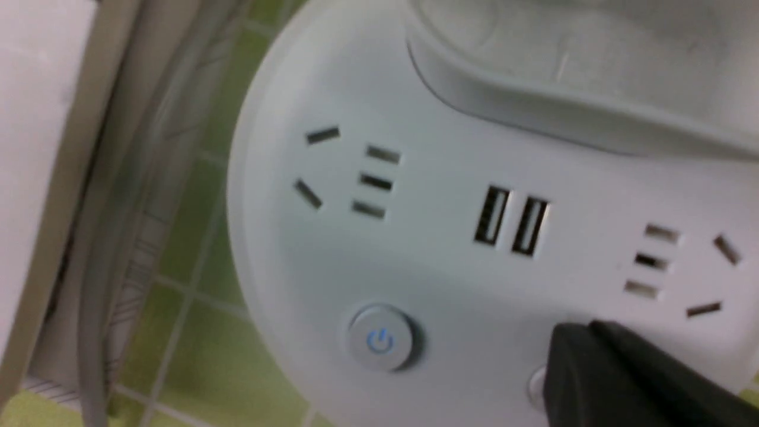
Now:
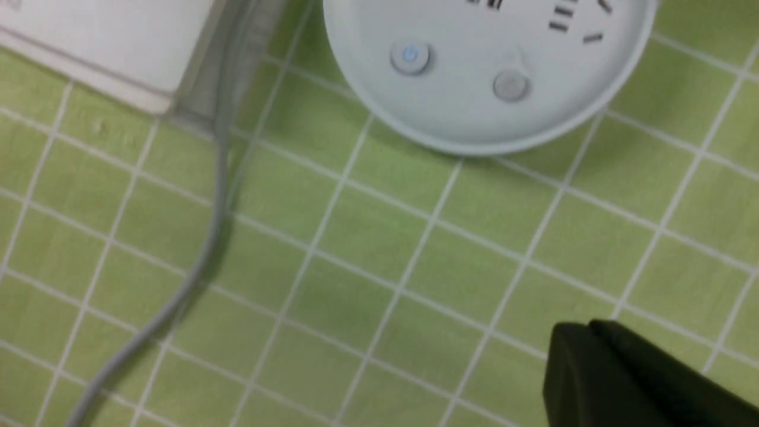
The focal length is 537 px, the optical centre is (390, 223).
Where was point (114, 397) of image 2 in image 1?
out of view
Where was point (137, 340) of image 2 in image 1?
out of view
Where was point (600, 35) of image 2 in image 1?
[716, 306]
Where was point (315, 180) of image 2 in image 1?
out of view
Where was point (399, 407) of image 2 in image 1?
out of view
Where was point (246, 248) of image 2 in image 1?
out of view
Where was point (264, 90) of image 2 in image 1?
[160, 332]
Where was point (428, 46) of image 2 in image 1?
[411, 325]
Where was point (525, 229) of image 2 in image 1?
out of view
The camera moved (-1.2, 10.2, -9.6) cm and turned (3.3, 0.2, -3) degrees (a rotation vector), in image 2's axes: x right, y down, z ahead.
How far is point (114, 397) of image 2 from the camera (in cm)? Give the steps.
Match in image 1: out of view, so can't triangulate
Depth ≈ 27.8 cm
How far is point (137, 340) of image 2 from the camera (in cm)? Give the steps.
Match in image 1: out of view, so can't triangulate
Depth ≈ 27.4 cm
